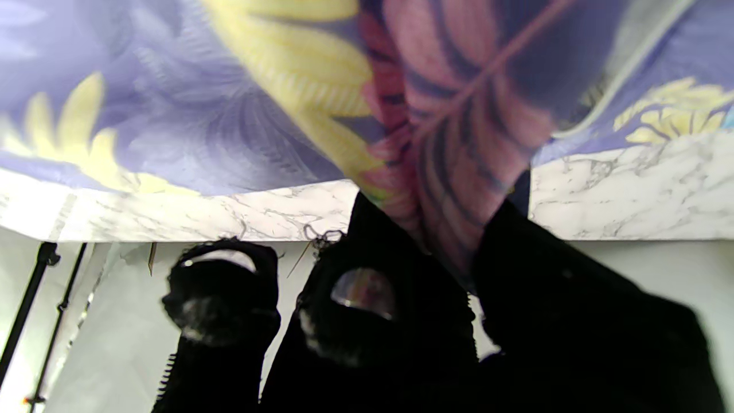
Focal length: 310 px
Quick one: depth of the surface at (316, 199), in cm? The surface at (316, 199) lies at roughly 40.2 cm from the camera.
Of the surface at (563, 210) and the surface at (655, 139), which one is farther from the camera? In terms of distance to the camera, between the surface at (655, 139) and the surface at (563, 210) the larger belongs to the surface at (563, 210).
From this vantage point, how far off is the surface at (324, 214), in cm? The estimated depth of the surface at (324, 214) from the camera is 44.2 cm.
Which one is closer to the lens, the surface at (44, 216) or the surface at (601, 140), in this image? Comparing the surface at (44, 216) with the surface at (601, 140), the nearer to the camera is the surface at (601, 140).
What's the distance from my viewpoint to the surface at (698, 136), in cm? The distance from the camera to the surface at (698, 136) is 27.8 cm.
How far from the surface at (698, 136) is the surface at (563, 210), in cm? A straight line from the surface at (563, 210) to the surface at (698, 136) would be 16.0 cm long.
